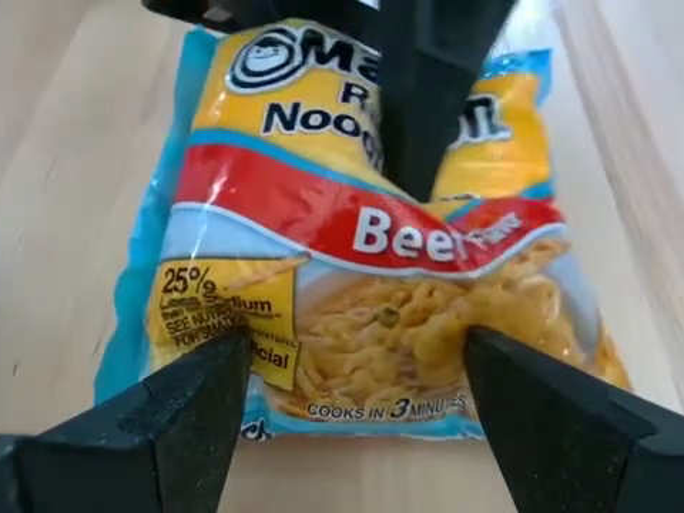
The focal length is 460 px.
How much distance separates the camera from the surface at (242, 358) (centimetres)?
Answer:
9.5
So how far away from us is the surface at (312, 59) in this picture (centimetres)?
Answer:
10.9
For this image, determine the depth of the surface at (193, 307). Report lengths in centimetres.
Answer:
9.7
